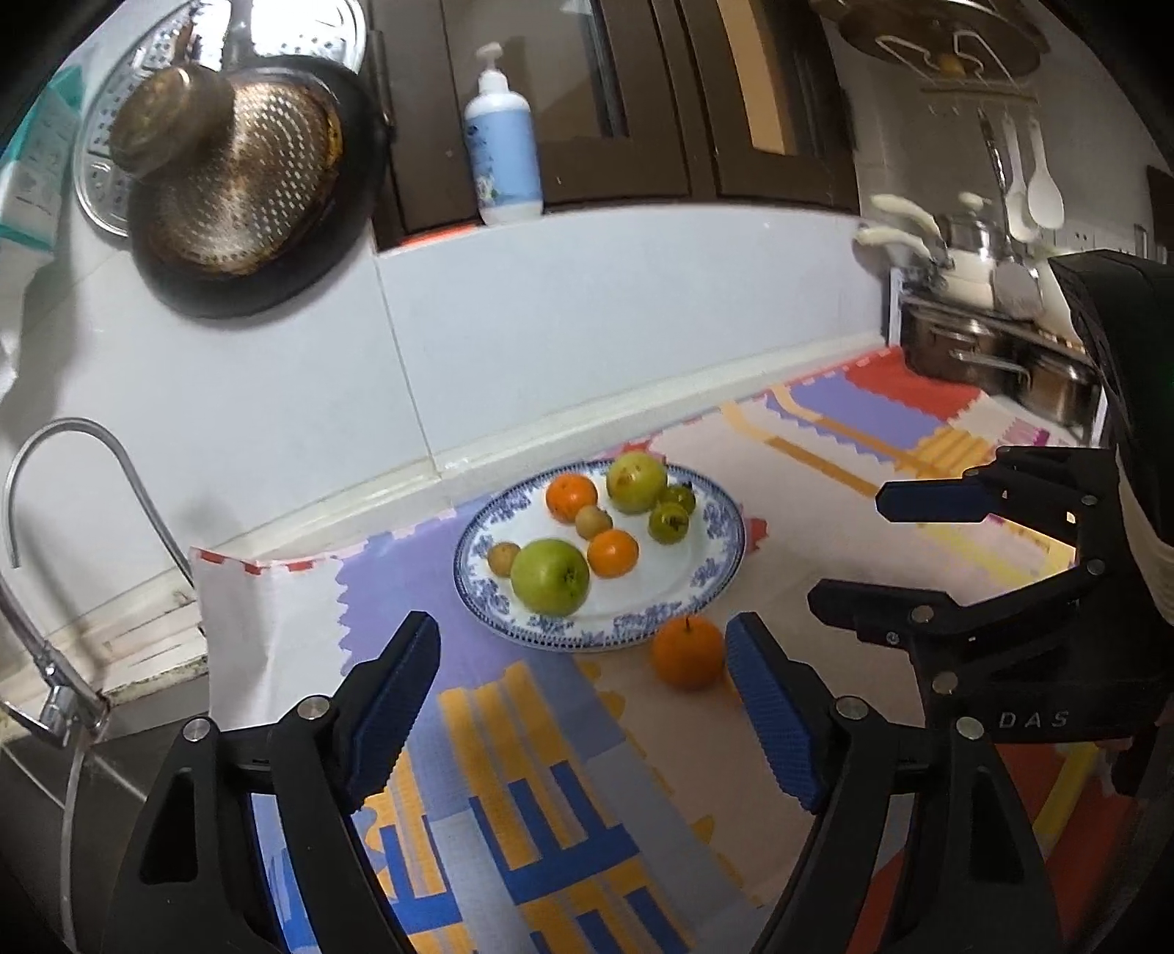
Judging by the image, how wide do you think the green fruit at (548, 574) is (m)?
0.049 meters
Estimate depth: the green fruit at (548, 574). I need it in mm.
266 millimeters
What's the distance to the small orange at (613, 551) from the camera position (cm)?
29.8 centimeters
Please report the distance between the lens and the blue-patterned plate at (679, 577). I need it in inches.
11.6 inches
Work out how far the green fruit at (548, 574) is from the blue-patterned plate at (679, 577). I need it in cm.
9.0 centimeters
